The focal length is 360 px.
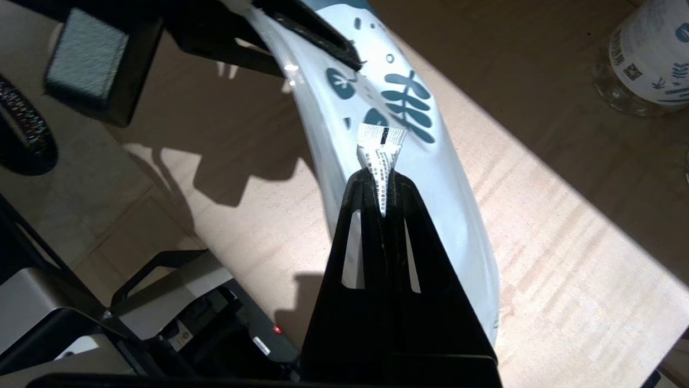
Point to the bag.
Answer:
[453, 181]

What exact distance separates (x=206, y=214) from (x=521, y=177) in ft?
0.72

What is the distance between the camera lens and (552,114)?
0.26 m

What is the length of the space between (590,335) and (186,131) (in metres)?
0.30

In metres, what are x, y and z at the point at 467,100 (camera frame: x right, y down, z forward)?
(0.090, -0.068, 0.261)

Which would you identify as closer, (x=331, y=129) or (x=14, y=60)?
(x=331, y=129)

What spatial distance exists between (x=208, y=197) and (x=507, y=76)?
235 mm

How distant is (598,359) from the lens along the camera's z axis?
0.717 ft

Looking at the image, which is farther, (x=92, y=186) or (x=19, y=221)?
(x=92, y=186)

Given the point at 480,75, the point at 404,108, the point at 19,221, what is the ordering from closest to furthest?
1. the point at 404,108
2. the point at 480,75
3. the point at 19,221

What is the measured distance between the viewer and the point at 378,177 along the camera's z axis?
0.11 m

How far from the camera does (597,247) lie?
0.23m

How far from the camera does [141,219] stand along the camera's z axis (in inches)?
41.57

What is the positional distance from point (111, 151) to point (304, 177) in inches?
43.69

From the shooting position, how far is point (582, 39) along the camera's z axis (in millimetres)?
269

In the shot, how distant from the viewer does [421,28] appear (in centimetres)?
27.5

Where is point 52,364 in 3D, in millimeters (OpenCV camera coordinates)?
(-217, 126, 267)

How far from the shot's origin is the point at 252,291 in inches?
9.76
